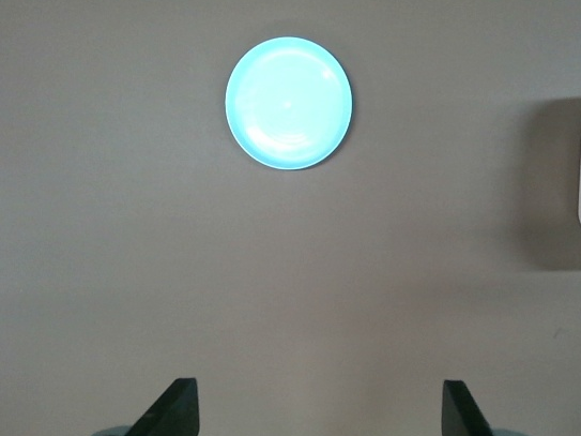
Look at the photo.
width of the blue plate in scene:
18.2 cm
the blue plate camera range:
60.5 cm
